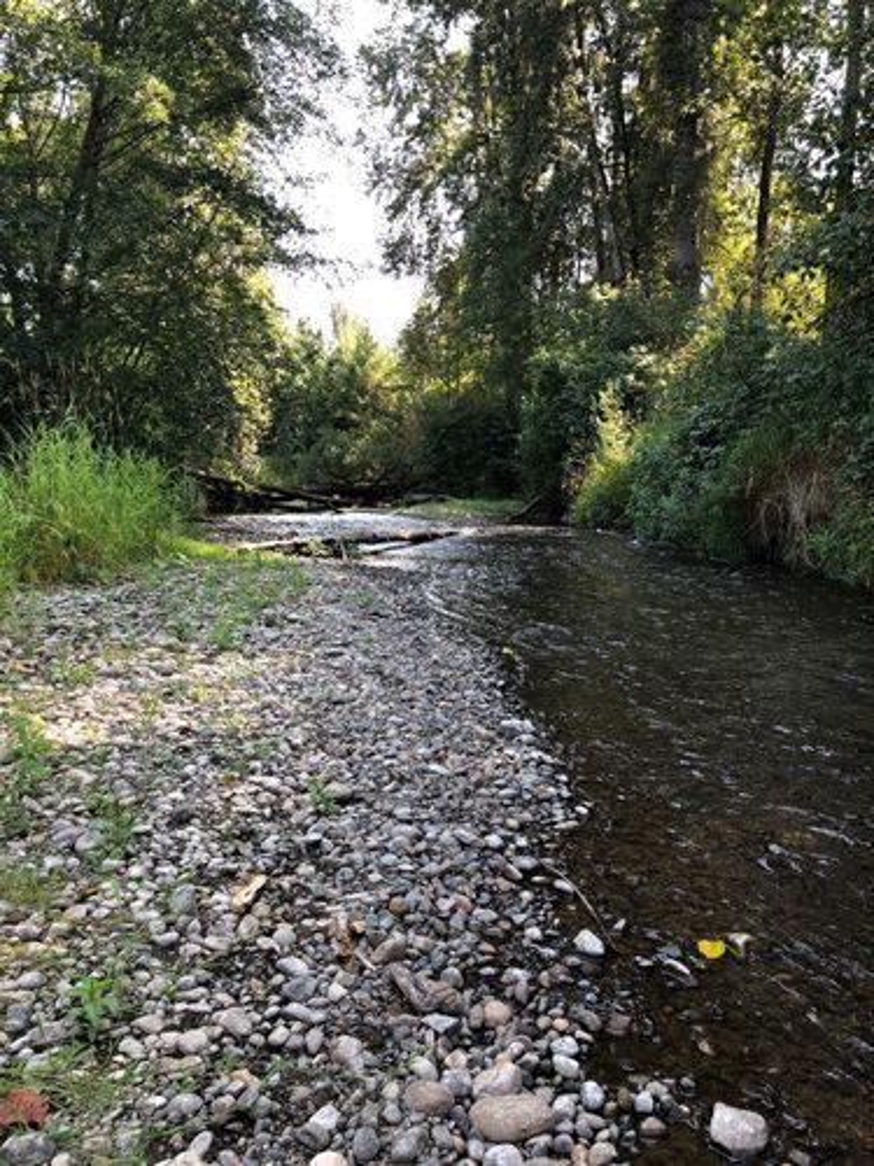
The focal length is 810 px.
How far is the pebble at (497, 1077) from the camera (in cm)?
207.6
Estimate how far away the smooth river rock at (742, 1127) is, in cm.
196.0
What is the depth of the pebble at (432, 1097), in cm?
202.9
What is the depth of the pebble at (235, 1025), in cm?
223.2
